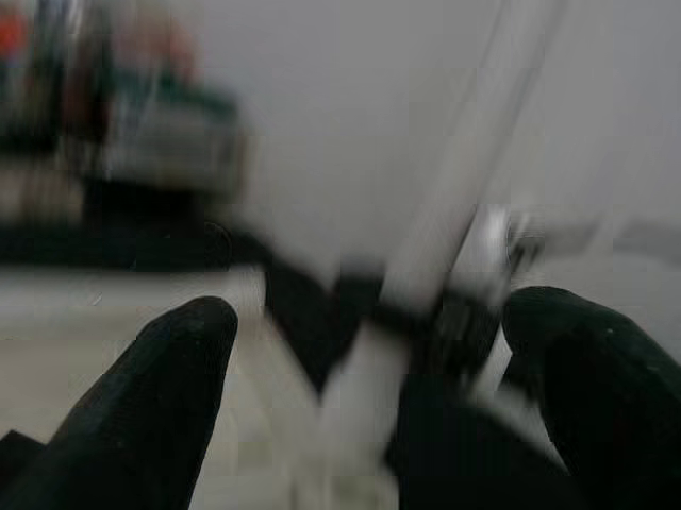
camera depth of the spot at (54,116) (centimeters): 91.4
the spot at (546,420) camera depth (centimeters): 8.2
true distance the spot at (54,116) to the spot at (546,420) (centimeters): 112.0
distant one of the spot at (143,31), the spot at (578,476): spot at (143,31)
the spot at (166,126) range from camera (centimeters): 84.7
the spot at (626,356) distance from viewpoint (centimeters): 6.7
